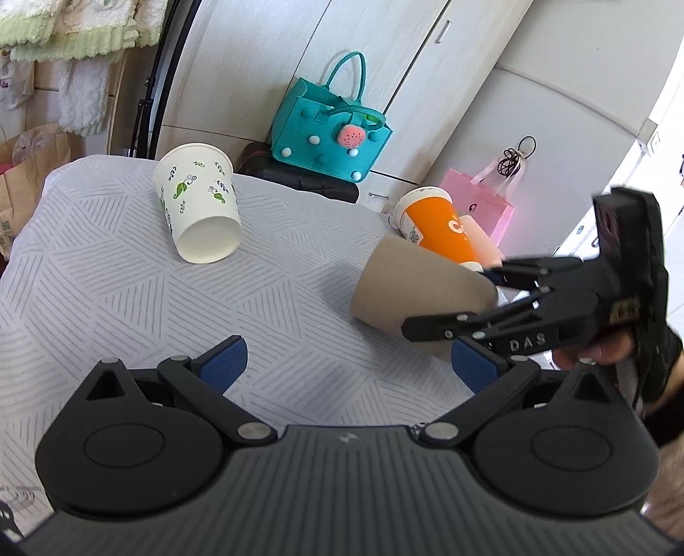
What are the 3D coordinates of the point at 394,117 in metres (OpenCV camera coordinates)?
(0.169, -0.516, 1.038)

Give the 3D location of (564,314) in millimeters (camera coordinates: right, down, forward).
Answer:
(122, 29, 146)

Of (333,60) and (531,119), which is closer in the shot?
(333,60)

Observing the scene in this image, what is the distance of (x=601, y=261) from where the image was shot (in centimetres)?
18.1

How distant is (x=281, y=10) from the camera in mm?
644

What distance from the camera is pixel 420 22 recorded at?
78.9cm

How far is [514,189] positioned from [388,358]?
0.934 m

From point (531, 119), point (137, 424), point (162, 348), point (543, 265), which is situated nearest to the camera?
point (137, 424)

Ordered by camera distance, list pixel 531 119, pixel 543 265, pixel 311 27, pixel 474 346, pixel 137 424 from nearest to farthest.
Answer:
pixel 137 424 < pixel 474 346 < pixel 543 265 < pixel 311 27 < pixel 531 119

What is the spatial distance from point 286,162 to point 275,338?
69.8cm

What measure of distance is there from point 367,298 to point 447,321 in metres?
0.064

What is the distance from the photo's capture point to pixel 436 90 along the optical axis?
1008 mm

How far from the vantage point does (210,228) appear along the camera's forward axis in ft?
0.691

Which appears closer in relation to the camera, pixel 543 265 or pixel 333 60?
pixel 543 265

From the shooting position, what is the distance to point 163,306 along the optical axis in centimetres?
18.7

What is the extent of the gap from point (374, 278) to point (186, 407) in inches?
6.86

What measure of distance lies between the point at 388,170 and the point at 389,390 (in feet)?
3.588

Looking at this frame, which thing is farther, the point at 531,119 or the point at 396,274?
the point at 531,119

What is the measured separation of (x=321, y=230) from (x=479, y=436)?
307mm

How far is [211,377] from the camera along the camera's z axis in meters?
0.100

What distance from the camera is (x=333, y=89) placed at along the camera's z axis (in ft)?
2.843

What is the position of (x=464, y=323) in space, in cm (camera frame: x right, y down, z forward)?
(7.2, 3.7, 18.2)

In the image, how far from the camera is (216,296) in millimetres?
216
